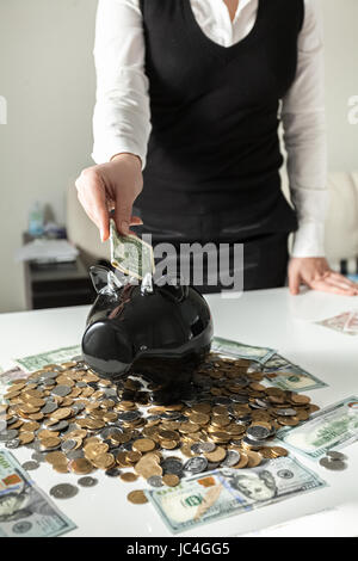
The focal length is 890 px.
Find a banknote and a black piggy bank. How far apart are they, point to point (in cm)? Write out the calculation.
Banknote: at (229, 492), depth ≈ 81.8 cm
Black piggy bank: at (147, 332), depth ≈ 91.8 cm
Gap across the image ≈ 16.2 cm
Depth gap = 91.8 - 81.8 = 10.0 cm
Total distance = sqrt(gap across the image^2 + depth gap^2) = sqrt(16.2^2 + 10.0^2) = 19.0 cm
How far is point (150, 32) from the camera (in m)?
1.255
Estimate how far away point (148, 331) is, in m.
0.919
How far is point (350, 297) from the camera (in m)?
1.358
